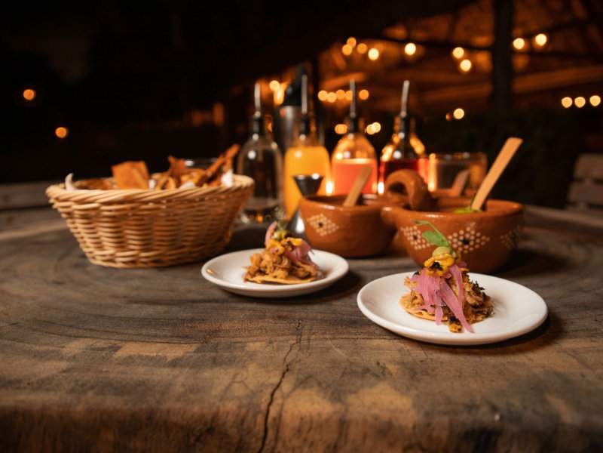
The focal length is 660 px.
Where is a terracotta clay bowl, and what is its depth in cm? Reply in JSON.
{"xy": [457, 227], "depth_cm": 65.7}
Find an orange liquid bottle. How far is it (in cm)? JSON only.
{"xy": [304, 158], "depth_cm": 91.5}
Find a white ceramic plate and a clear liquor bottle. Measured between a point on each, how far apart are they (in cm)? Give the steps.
White ceramic plate: at (488, 331), depth: about 53.8 cm
Clear liquor bottle: at (262, 170), depth: about 101.7 cm
Difference across the image: about 27.1 cm
Depth difference = 101.7 - 53.8 = 47.9 cm
Total distance = sqrt(difference across the image^2 + depth difference^2) = sqrt(27.1^2 + 47.9^2) = 55.0 cm
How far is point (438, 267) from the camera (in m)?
0.55
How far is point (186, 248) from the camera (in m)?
0.77
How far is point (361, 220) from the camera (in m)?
0.72
